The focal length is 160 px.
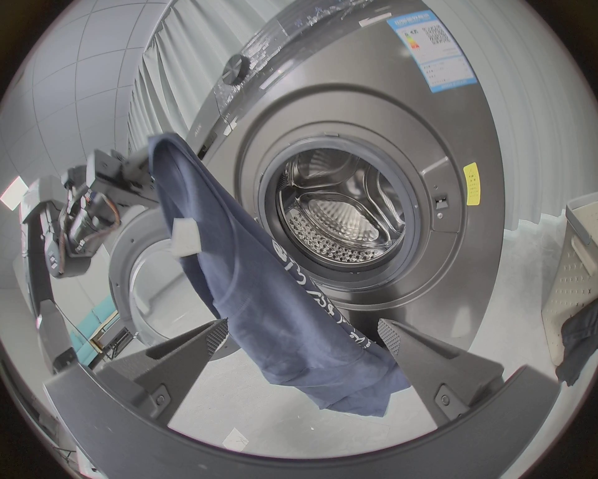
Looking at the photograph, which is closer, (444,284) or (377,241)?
(444,284)

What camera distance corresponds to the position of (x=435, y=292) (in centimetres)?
24.7

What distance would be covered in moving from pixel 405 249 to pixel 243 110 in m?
0.381

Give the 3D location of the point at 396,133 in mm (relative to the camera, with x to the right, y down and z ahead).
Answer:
(127, -138, 171)

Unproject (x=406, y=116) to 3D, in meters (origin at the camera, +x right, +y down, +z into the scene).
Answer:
(0.134, -0.153, 0.150)

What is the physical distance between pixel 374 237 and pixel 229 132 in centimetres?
57.5

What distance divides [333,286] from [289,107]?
1.260 feet

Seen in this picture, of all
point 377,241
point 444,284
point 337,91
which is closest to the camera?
point 337,91

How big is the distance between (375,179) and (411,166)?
12.31 inches

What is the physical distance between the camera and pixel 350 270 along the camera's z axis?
409mm

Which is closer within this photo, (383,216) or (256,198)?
(256,198)

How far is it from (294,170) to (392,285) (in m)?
0.522

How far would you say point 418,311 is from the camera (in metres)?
0.288

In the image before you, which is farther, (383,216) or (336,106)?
(383,216)

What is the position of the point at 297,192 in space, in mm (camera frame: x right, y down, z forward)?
(-11, -191, 663)

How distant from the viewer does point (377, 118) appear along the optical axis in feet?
0.566

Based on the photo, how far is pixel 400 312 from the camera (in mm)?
316

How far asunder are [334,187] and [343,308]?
1.314 feet

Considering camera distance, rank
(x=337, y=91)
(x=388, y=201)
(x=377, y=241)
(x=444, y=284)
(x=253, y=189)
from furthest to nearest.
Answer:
(x=377, y=241) → (x=388, y=201) → (x=253, y=189) → (x=444, y=284) → (x=337, y=91)

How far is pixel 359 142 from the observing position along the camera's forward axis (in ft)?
0.659

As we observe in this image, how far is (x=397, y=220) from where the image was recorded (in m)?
0.517

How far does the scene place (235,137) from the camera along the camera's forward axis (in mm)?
284

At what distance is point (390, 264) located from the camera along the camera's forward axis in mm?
290
